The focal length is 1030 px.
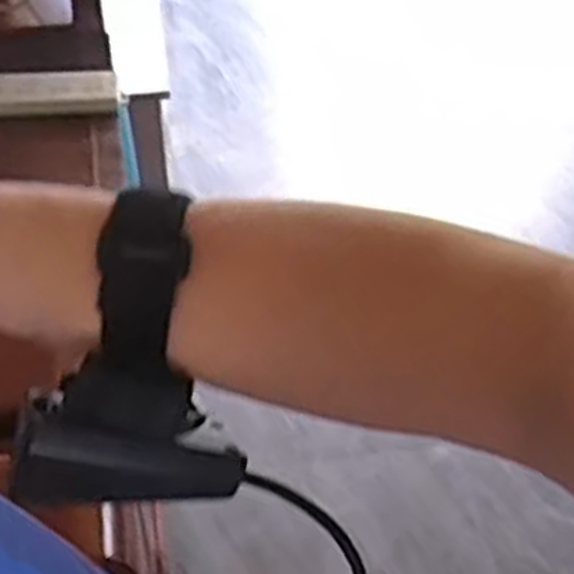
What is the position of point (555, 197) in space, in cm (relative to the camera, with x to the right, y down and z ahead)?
(44.6, -14.8, 169.5)

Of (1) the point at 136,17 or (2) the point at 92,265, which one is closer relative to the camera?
(2) the point at 92,265

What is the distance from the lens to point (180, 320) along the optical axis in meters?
0.319

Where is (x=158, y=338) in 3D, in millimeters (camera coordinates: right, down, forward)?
(-39, 16, 318)

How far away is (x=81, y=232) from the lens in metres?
0.316

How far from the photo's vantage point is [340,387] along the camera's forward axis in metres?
0.318

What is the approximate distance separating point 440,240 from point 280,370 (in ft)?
0.209

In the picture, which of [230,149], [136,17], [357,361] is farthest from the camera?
[230,149]

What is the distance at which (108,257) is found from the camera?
1.023 feet

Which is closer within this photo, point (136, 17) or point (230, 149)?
point (136, 17)

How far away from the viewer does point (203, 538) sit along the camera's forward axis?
1282 mm

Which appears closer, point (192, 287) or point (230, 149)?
point (192, 287)

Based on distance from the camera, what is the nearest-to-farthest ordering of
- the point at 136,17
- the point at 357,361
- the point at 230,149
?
the point at 357,361 < the point at 136,17 < the point at 230,149

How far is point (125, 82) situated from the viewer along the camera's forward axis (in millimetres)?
1494

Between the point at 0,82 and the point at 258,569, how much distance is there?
0.658 meters

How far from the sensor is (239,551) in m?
1.282

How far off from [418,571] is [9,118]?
0.726 metres

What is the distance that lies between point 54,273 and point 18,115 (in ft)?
3.141

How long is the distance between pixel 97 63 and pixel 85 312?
3.249ft

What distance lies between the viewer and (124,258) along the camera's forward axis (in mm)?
311

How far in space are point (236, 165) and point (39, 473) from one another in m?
1.468

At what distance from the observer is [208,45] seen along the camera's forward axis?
1.960 meters

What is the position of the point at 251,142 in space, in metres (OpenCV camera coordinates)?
(-0.062, -0.254, 1.804)
